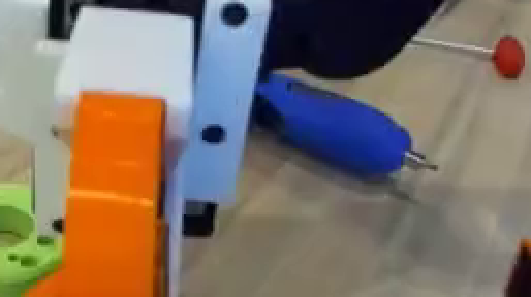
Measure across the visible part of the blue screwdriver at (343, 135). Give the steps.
True size ≈ 4.7 cm
Edge pixels: (331, 163), (359, 101)
Size in pixels = √((359 − 331)² + (163 − 101)²) = 68 px
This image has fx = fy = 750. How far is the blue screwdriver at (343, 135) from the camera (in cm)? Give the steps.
Distance from the camera = focal length × true size ÷ size in pixels = 750 × 4.7 ÷ 68 = 51.8 cm
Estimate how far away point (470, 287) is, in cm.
44.7
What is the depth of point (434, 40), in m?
0.742
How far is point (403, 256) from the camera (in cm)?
46.5
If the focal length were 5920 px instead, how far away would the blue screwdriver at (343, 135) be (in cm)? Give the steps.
Distance from the camera = focal length × true size ÷ size in pixels = 5920 × 4.7 ÷ 68 = 409.2 cm
